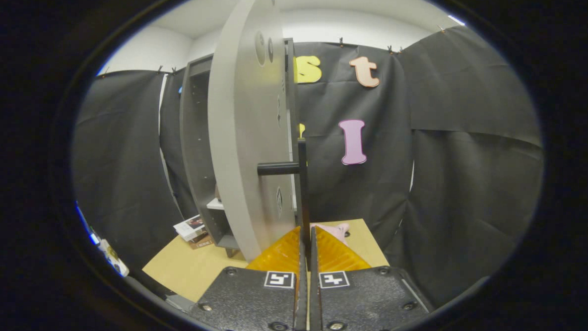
Estimate the real-world distance between pixel (412, 236) and pixel (333, 220).

67.3 cm

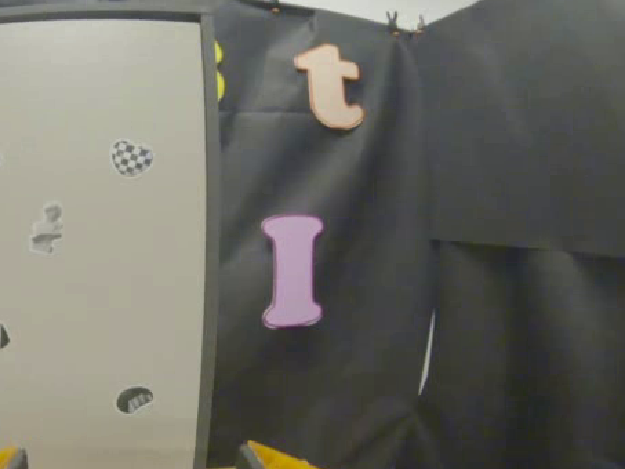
Estimate the real-world distance between pixel (371, 115) and the shoe cabinet at (58, 282).

108.3 cm

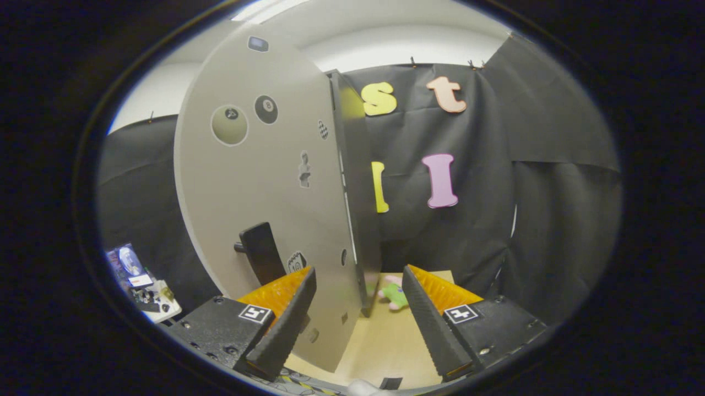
Estimate the real-world distance between pixel (459, 104) and pixel (326, 103).

80.3 cm

